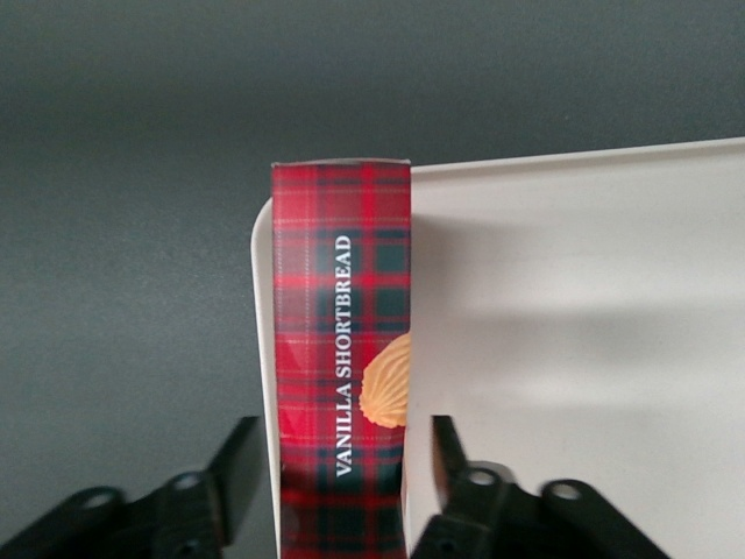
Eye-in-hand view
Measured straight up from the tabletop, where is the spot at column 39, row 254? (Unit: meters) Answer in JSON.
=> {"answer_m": 0.000}
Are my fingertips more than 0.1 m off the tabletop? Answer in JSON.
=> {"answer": false}
